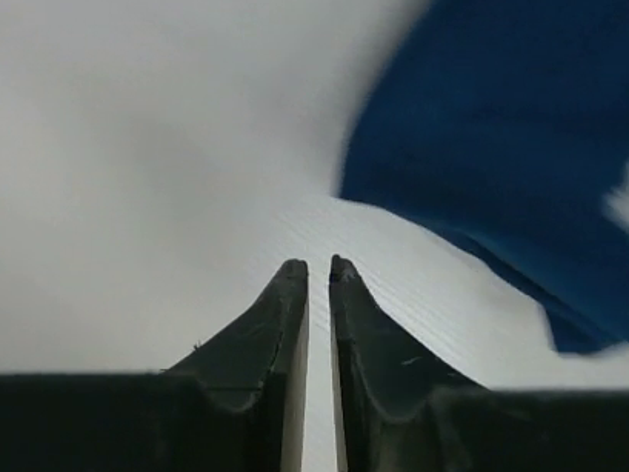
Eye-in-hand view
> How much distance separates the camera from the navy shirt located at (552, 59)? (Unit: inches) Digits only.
8.9
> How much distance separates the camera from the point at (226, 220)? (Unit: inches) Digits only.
11.3
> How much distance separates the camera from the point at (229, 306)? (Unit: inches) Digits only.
11.9
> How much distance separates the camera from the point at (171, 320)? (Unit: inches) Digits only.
12.3
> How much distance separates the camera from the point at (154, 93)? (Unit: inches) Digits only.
10.6
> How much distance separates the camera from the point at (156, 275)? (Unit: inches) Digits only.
12.0
